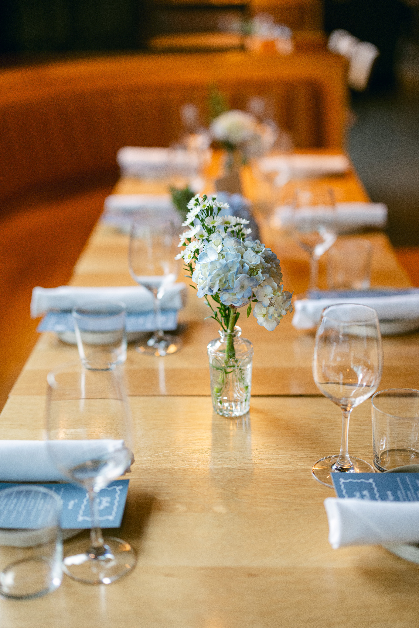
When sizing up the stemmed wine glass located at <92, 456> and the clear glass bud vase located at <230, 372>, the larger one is the stemmed wine glass.
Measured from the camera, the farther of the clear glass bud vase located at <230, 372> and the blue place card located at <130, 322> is the blue place card.
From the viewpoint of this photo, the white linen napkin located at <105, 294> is 1.52 meters away.
